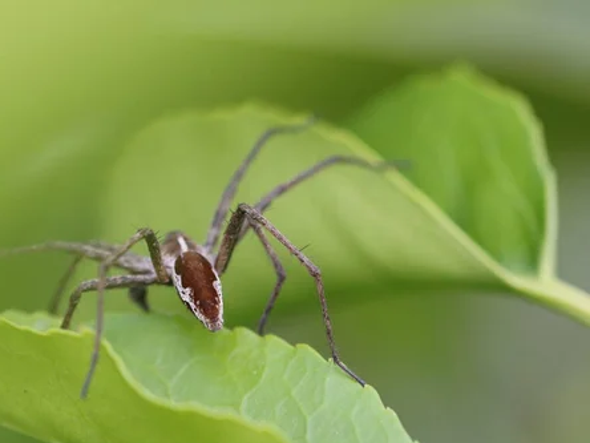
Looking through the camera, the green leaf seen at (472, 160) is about 5.1 inches away.
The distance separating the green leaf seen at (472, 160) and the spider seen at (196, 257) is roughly 1.1 inches.
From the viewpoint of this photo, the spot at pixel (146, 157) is 4.9 inches away.
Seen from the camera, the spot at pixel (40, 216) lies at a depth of 4.8 inches.
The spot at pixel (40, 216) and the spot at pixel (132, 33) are 0.8 inches apart.
